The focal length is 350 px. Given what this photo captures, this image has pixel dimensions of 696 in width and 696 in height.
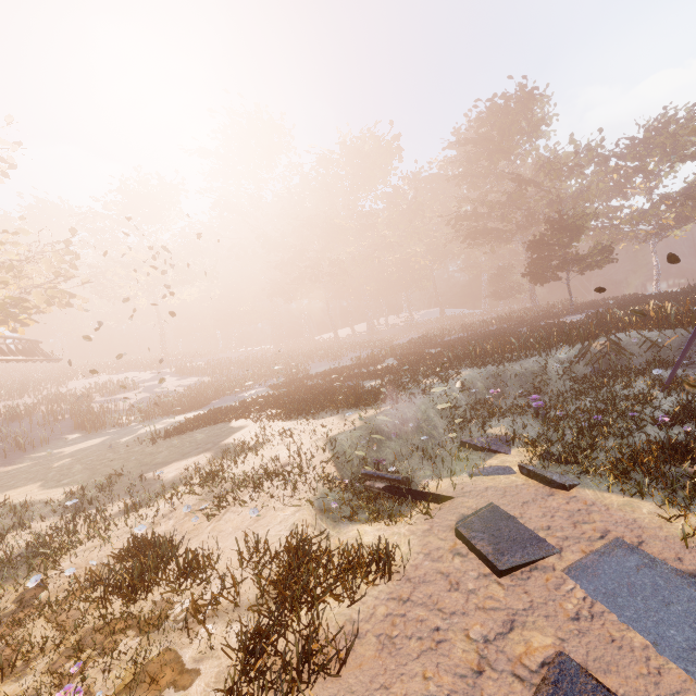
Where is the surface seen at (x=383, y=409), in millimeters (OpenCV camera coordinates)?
(1239, 2153, 12195)

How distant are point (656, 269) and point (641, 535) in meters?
54.6

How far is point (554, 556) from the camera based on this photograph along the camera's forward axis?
16.9 ft

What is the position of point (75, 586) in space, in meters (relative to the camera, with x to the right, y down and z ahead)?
(-5.47, 4.79, 6.99)

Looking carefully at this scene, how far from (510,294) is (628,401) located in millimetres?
47836

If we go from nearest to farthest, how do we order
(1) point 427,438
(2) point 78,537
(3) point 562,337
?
(2) point 78,537
(1) point 427,438
(3) point 562,337

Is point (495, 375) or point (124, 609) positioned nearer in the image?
point (124, 609)

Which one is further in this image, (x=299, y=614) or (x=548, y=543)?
(x=548, y=543)

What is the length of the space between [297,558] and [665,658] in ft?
15.6

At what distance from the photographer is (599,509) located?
5.94 m

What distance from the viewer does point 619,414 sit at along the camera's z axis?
948cm

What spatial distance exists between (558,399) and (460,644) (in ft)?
32.9

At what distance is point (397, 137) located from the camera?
57594 millimetres

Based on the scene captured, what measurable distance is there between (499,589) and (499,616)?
426 mm

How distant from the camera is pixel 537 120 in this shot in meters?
39.9

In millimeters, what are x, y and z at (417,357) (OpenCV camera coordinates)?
(4883, 654, 24609)

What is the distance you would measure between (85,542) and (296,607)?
20.8 ft

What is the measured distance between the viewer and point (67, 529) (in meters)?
9.56

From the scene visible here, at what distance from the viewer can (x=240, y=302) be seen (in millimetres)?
60031

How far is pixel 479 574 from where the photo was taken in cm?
512

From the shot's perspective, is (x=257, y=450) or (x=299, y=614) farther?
(x=257, y=450)

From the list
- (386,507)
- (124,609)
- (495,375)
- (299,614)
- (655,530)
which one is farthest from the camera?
(495,375)

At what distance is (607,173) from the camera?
4028 cm
